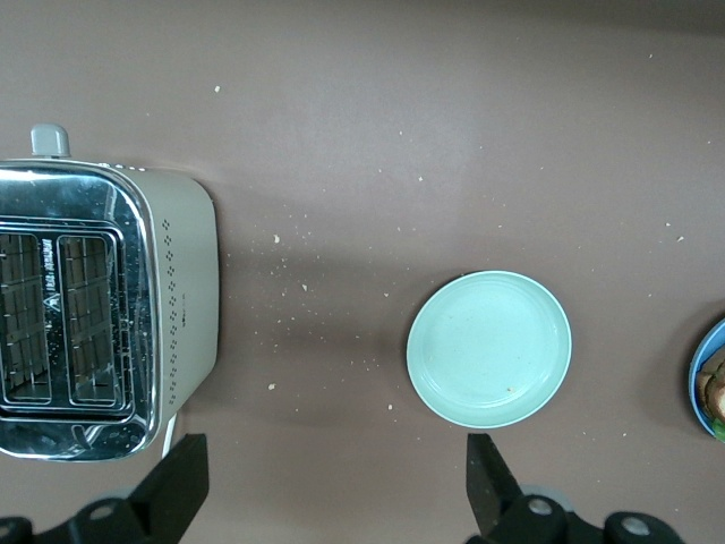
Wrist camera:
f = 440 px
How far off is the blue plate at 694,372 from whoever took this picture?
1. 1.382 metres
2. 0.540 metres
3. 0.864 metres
2. 0.540 metres

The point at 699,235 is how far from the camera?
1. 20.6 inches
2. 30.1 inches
1. 20.6 inches

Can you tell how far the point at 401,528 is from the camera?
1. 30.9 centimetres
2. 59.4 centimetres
2. 59.4 centimetres

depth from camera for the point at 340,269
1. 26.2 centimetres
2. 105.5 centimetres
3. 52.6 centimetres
3. 52.6 centimetres

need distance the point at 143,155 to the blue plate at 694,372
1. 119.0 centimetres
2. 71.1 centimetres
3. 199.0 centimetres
2. 71.1 centimetres

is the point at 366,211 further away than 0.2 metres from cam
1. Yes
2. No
1. Yes

